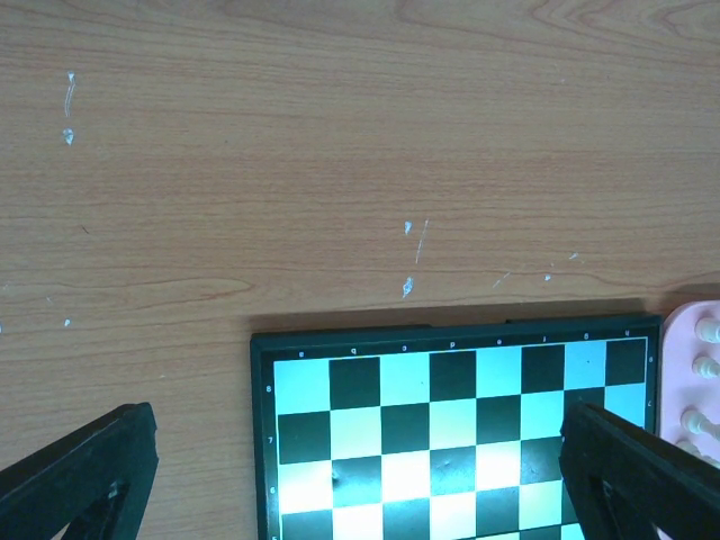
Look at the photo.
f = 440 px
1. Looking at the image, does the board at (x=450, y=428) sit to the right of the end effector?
Yes.
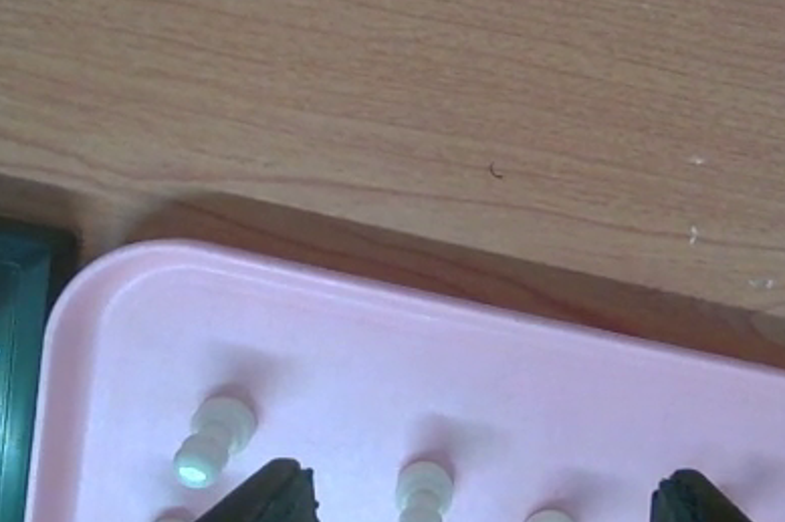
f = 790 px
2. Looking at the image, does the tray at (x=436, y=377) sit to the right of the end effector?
No.
